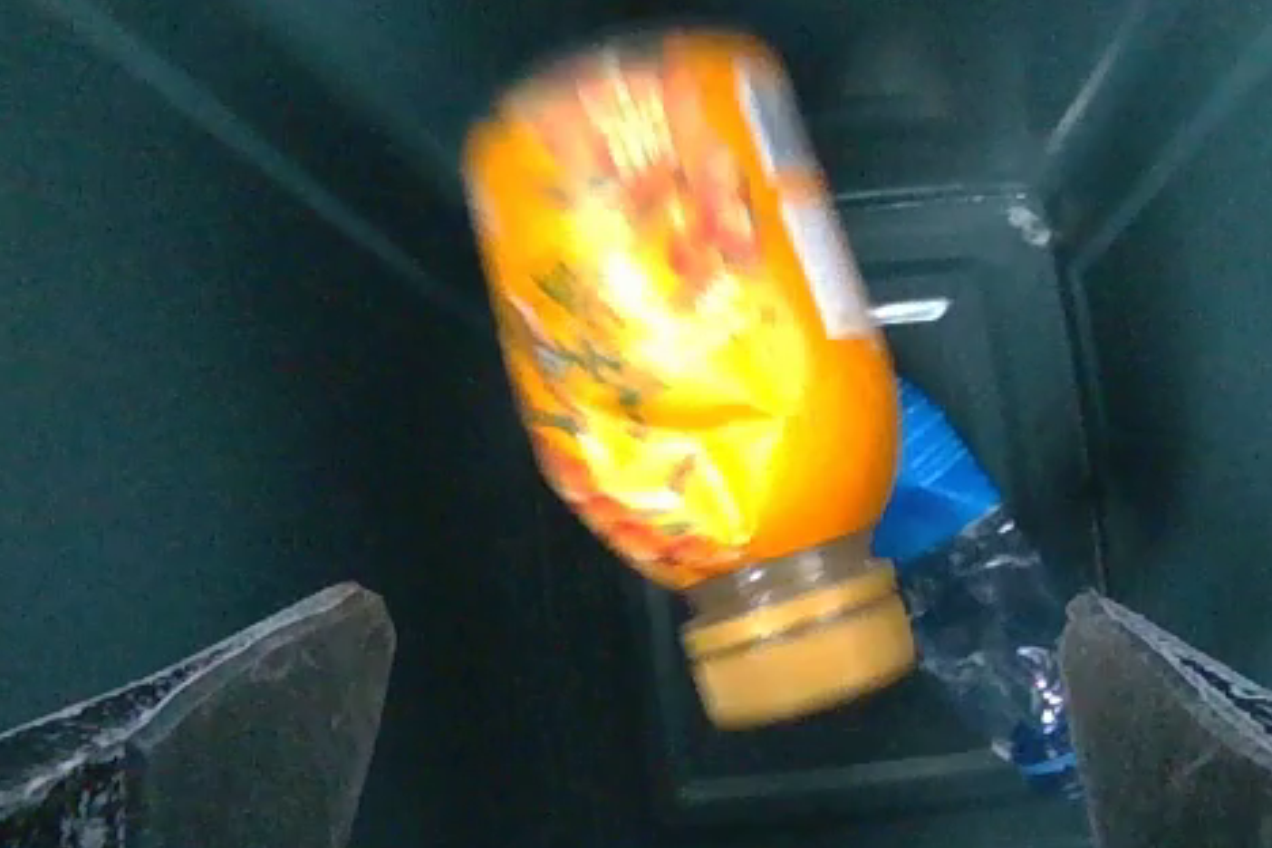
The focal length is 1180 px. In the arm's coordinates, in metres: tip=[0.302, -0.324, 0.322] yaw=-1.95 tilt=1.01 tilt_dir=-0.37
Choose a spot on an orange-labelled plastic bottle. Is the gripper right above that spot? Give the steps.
Orange-labelled plastic bottle: at (694, 335)
Going straight down, the gripper lands at: (747, 620)
Error right in the image ≈ -0.011 m
Error up in the image ≈ 0.058 m
Image right, in the arm's axes = (cos(yaw), sin(yaw)) = (cos(-1.95), sin(-1.95)) = (-0.370, -0.929)
Image up, in the arm's axes = (-sin(yaw), cos(yaw)) = (0.929, -0.370)
Move = error right × image right + error up × image up = -0.011 × (-0.370, -0.929) + 0.058 × (0.929, -0.370) = (0.058, -0.011) m
New position = tip + move = (0.302, -0.324) + (0.058, -0.011) = (0.360, -0.335) m
Distance to move = √(0.058² + (-0.011)²) = 0.059 m
Lined up (within 0.02 m)? 0.059 ≥ 0.02, so no
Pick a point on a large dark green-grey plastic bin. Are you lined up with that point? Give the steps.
Large dark green-grey plastic bin: at (28, 308)
Going straight down, the gripper lands at: (747, 620)
Error right in the image ≈ -0.114 m
Error up in the image ≈ 0.048 m
Image right, in the arm's axes = (cos(yaw), sin(yaw)) = (cos(-1.95), sin(-1.95)) = (-0.370, -0.929)
Image up, in the arm's axes = (-sin(yaw), cos(yaw)) = (0.929, -0.370)
Move = error right × image right + error up × image up = -0.114 × (-0.370, -0.929) + 0.048 × (0.929, -0.370) = (0.087, 0.088) m
New position = tip + move = (0.302, -0.324) + (0.087, 0.088) = (0.389, -0.236) m
Distance to move = √(0.087² + 0.088²) = 0.124 m
Lined up (within 0.02 m)? 0.124 ≥ 0.02, so no
